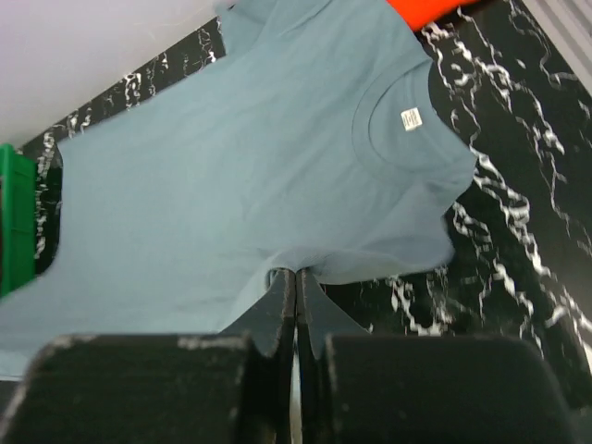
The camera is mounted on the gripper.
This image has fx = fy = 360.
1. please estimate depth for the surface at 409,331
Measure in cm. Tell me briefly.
Roughly 39.1 centimetres from the viewpoint.
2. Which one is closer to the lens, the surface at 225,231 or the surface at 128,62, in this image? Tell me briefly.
The surface at 225,231 sits closer.
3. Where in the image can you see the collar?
363,139
